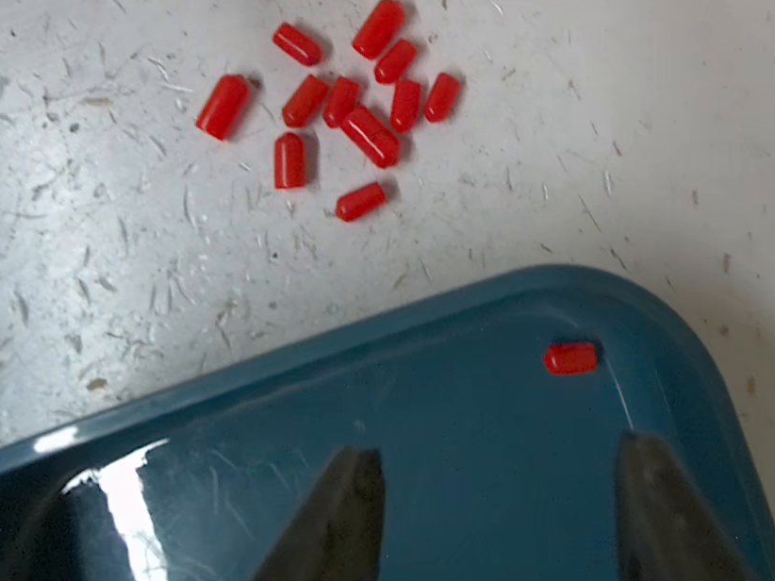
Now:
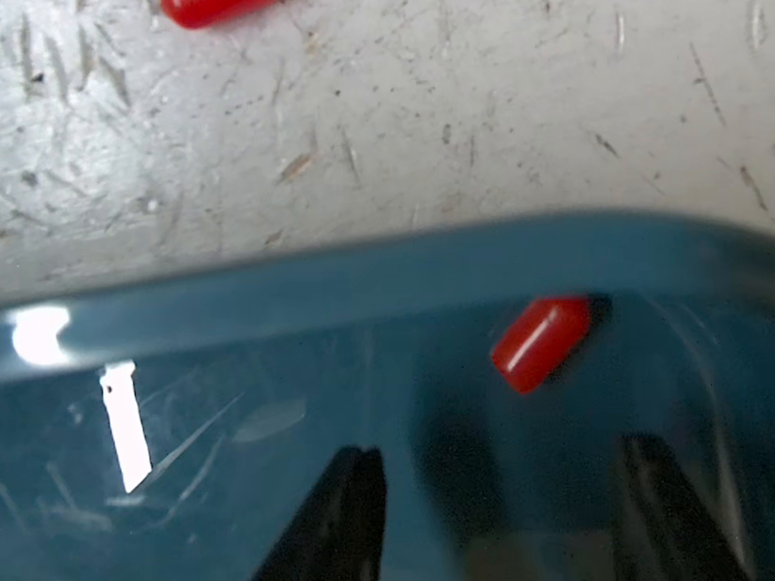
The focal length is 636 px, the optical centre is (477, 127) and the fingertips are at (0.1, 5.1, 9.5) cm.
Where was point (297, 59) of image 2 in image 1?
[396, 229]
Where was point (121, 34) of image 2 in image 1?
[311, 228]
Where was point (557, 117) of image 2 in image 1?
[522, 238]
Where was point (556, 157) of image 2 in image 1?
[523, 258]
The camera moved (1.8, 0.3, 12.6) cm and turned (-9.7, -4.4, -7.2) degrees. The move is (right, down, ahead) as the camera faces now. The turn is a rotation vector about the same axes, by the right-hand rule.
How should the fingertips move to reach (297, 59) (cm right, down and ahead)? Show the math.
In image 1: (396, 229)
Lens distortion: small
Without the rotation = (396, 229) rotated by (9.7, 4.4, 7.2) degrees = (441, 113)
Shift in x = 441 - 297 = 144 px
Pixels from centre = 441 - 477 = -36 px
Depth = (focal length × move right - pixels from centre × move ahead) / shift = (636 × 1.8 - (-36) × 12.6) / 144 = (1144.8 - (-453.6)) / 144 = 1598.4 / 144 = 11.1 cm
Right of the camera = (x - centre x) × depth / focal length = (297 - 477) × 11.1 / 636 = -3.1 cm
Down from the camera = (y - centre y) × depth / focal length = (59 - 127) × 11.1 / 636 = -1.2 cm
From the fingertips = (right, down, depth) - fingertips = (-3.1, -1.2, 11.1) - (0.1, 5.1, 9.5) = (-3.2, -6.3, 1.6) cm
Would closing now pinch that exact spot? no
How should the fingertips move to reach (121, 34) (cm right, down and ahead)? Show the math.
In image 1: (311, 228)
Lens distortion: small
Without the rotation = (311, 228) rotated by (9.7, 4.4, 7.2) degrees = (359, 101)
Shift in x = 359 - 121 = 238 px
Pixels from centre = 359 - 477 = -118 px
Depth = (focal length × move right - pixels from centre × move ahead) / shift = (636 × 1.8 - (-118) × 12.6) / 238 = (1144.8 - (-1486.8)) / 238 = 2631.6 / 238 = 11.1 cm
Right of the camera ≈ -6.3 cm
Down from the camera ≈ -1.5 cm
From the fingertips = (right, down, depth) - fingertips = (-6.3, -1.5, 11.1) - (0.1, 5.1, 9.5) = (-6.4, -6.6, 1.6) cm
Would closing now pinch that exact spot? no
